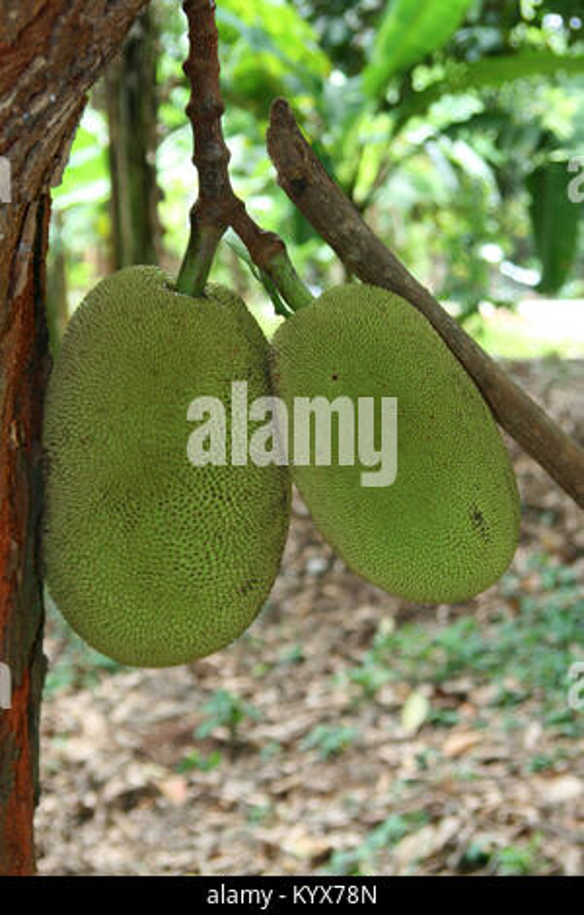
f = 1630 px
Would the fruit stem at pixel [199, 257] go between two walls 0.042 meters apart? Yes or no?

yes

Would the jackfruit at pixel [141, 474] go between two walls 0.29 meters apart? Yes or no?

yes

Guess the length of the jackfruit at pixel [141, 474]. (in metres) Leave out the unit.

0.35

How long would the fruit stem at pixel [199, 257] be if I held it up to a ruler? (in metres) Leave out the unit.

0.07

